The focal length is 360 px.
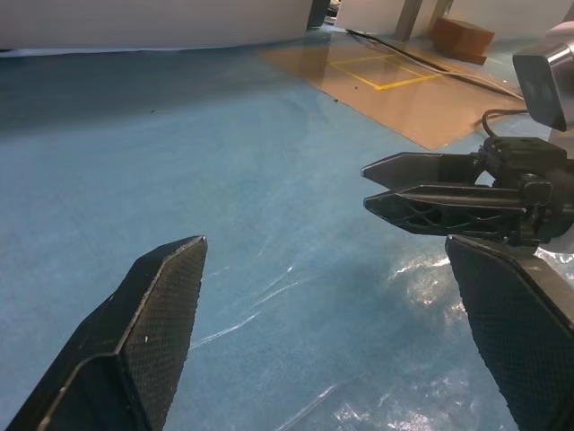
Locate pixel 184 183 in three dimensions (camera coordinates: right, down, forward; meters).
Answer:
(-0.088, -0.030, 0.299)

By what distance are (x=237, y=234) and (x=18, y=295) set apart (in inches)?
5.32

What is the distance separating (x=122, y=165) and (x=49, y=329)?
16.2 centimetres

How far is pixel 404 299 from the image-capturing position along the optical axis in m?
0.24

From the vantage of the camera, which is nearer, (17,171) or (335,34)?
(17,171)

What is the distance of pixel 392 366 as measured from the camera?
0.650ft

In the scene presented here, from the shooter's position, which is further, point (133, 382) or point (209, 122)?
point (209, 122)

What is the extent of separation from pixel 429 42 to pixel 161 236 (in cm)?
89.3

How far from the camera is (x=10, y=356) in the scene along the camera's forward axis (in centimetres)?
17.0

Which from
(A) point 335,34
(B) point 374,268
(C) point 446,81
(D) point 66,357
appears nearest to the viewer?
(D) point 66,357

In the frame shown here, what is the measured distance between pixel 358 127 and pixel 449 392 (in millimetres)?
327

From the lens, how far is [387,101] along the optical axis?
0.53 metres

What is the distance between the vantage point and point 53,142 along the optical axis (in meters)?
0.32

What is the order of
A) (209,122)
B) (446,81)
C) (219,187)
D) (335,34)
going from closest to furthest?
1. (219,187)
2. (209,122)
3. (446,81)
4. (335,34)

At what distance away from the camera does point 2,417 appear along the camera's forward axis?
0.495ft

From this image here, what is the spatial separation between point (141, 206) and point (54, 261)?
0.07m

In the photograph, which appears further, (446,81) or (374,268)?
(446,81)

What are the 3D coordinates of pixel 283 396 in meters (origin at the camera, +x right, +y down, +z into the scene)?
(-0.002, 0.089, 0.176)

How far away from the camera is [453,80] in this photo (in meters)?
0.67

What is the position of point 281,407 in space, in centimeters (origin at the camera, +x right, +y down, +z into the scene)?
(-0.3, 9.2, 17.2)

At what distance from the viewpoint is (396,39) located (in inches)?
34.01

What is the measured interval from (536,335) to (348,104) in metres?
0.47

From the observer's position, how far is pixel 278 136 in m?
0.39
